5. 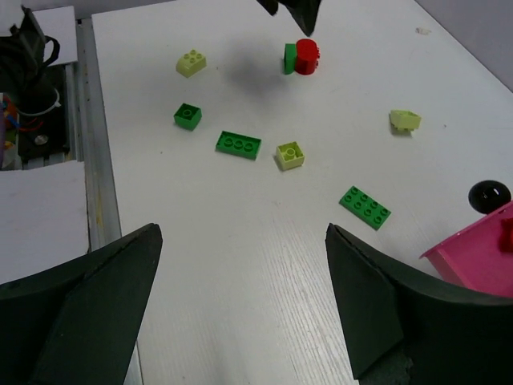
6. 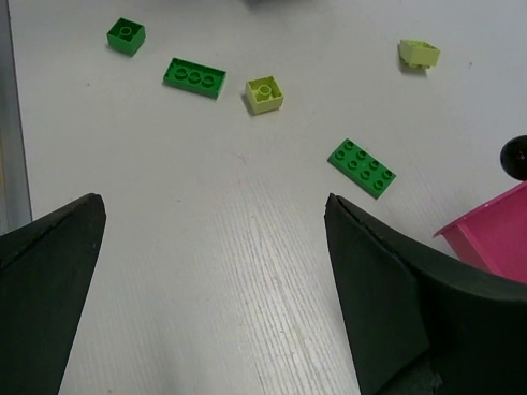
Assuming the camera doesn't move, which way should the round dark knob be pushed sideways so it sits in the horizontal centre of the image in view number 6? Left.
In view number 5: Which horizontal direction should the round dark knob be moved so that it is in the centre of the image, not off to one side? Left.
